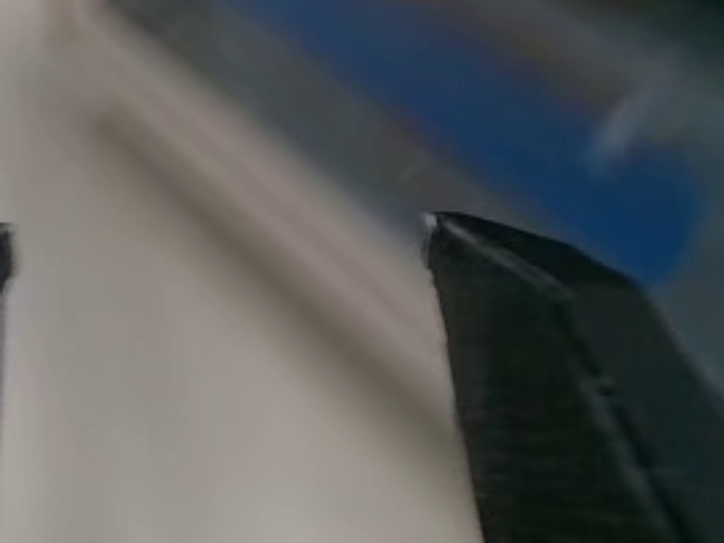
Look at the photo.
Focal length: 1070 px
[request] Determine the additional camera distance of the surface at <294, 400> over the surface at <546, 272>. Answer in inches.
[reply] 6.9 in
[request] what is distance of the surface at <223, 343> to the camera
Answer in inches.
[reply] 10.6 in
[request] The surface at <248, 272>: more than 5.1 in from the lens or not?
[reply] yes
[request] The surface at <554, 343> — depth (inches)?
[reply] 3.0 in
